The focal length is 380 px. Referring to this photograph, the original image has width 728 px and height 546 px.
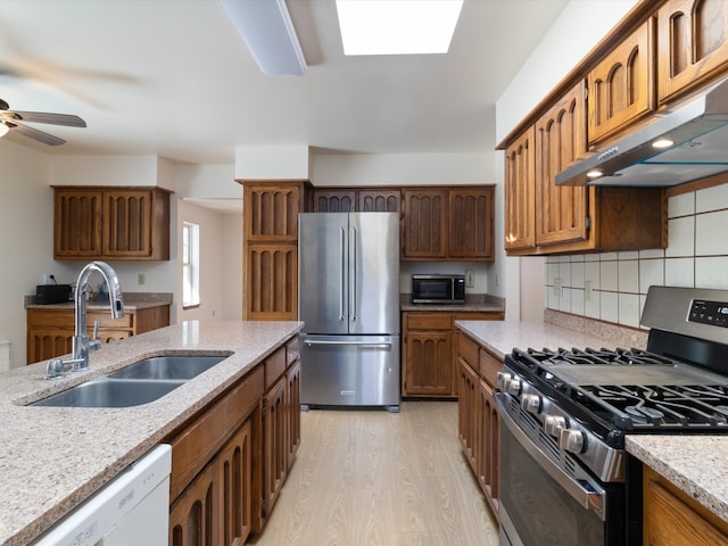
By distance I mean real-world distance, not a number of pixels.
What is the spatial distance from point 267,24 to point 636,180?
1667mm

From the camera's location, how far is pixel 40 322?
379 cm

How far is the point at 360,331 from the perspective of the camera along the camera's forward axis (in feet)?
11.0

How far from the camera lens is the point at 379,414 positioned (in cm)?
331

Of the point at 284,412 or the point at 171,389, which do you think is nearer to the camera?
the point at 171,389

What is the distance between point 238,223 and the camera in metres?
6.75

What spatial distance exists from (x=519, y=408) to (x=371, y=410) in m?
2.24

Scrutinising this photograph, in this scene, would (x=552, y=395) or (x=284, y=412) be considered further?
(x=284, y=412)

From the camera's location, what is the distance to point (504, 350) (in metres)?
1.68

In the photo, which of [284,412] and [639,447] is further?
[284,412]

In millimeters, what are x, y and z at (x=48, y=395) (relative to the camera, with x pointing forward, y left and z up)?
(1113, 919, -356)

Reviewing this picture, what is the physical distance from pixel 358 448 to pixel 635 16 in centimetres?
267

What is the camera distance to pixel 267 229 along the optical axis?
12.0 feet

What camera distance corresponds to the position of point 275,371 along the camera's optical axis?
1937mm

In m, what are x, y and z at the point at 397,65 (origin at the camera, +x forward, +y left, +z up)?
(2.23, -0.20, 1.21)

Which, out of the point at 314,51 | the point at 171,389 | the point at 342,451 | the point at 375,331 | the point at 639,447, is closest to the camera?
the point at 639,447

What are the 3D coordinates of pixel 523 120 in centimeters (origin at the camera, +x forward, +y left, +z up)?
(212, -89, 85)

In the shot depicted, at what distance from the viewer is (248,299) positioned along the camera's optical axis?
364 cm

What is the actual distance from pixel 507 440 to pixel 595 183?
1068 millimetres

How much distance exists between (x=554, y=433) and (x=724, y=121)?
0.85 meters

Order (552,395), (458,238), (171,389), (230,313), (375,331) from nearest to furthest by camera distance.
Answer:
1. (552,395)
2. (171,389)
3. (375,331)
4. (458,238)
5. (230,313)

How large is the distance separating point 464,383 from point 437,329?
3.94ft

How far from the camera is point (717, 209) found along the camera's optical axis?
133 cm
